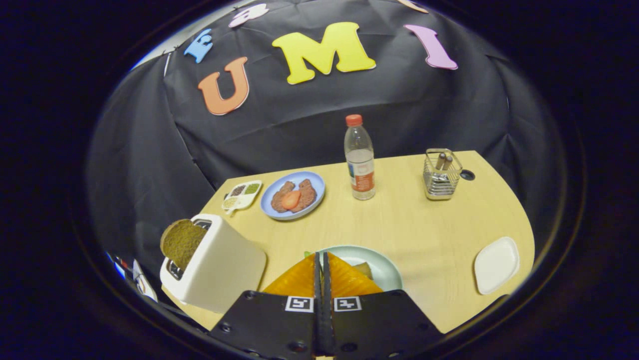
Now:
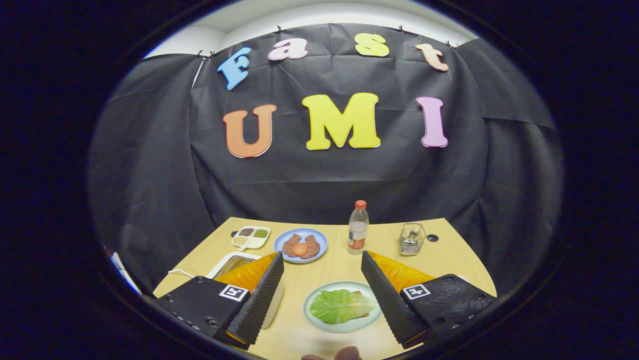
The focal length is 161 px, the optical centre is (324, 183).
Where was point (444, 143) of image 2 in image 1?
[454, 66]
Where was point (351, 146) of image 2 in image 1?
[340, 71]
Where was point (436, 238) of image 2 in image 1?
[471, 175]
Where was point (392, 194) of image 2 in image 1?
[406, 123]
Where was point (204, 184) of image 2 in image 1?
[197, 154]
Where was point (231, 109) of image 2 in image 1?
[204, 75]
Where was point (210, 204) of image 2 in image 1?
[208, 173]
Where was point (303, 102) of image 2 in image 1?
[274, 43]
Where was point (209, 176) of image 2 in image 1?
[199, 144]
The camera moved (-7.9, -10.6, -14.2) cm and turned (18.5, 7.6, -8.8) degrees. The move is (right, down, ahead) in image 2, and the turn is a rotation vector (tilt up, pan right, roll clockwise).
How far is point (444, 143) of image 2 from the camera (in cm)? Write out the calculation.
In image 1: (454, 66)
Lens distortion: too large to triangulate
Estimated depth ≈ 65.5 cm
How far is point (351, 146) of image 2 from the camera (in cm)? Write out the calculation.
In image 1: (340, 71)
Lens distortion: too large to triangulate
Estimated depth ≈ 75.6 cm
